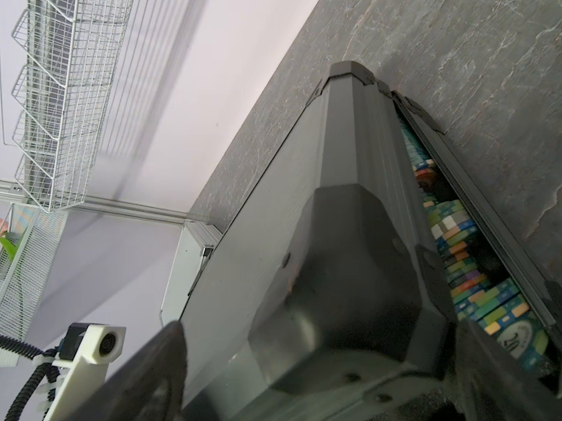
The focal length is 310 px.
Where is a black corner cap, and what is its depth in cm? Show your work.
Pixel: (337, 313)
Edge pixels: (277, 269), (413, 330)
Size in pixels = √((413 − 277)² + (330 − 269)²) = 149 px
Actual size ≈ 4.2 cm
Distance from the camera = focal length × actual size / size in pixels = 310 × 4.2 / 149 = 8.7 cm
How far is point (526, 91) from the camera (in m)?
0.217
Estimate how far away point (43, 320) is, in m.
0.721
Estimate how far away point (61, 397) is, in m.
0.261
